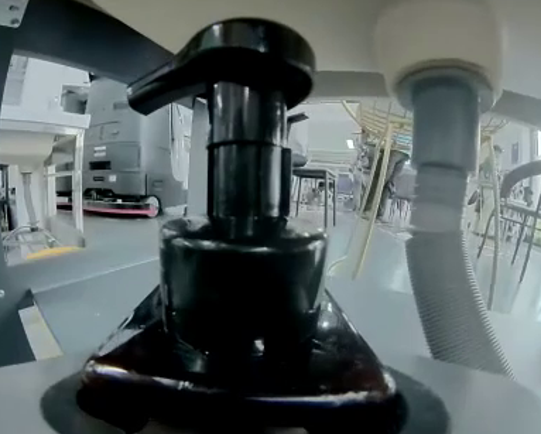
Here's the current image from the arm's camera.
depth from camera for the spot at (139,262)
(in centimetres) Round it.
25
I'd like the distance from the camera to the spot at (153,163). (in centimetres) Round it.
120
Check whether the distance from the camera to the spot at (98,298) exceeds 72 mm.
yes
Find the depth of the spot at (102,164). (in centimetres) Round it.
105
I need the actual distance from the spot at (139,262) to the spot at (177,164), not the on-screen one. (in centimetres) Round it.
139
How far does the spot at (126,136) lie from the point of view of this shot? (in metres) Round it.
1.05
